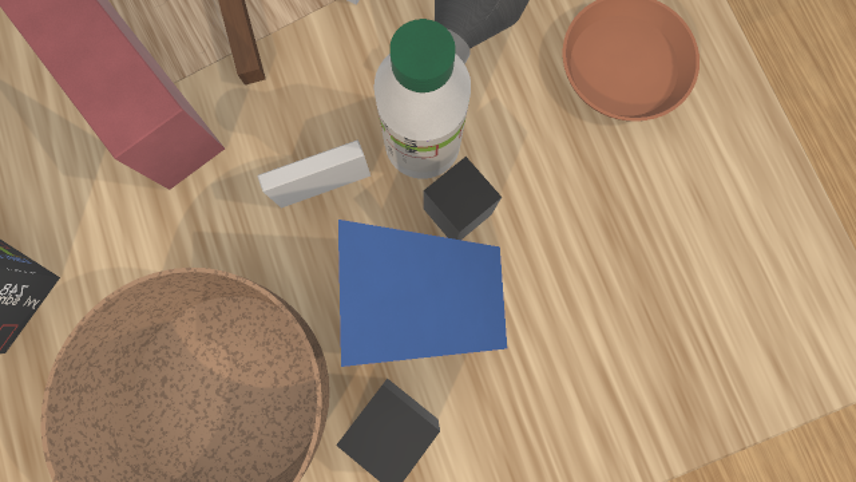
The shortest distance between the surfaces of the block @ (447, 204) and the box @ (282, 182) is 4 centimeters.
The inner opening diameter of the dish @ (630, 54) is 9 centimeters.
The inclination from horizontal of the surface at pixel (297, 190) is 90 degrees.
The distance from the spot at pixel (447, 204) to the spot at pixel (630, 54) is 18 centimeters.
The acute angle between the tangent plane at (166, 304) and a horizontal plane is 79 degrees.
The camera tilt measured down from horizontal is 80 degrees.
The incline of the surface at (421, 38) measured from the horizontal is 0 degrees.
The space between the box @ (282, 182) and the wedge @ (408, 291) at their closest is 5 centimeters.
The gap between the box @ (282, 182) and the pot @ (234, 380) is 5 centimeters.
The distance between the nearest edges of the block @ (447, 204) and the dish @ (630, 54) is 9 centimeters.
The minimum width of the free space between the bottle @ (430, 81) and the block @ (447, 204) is 1 centimeter.
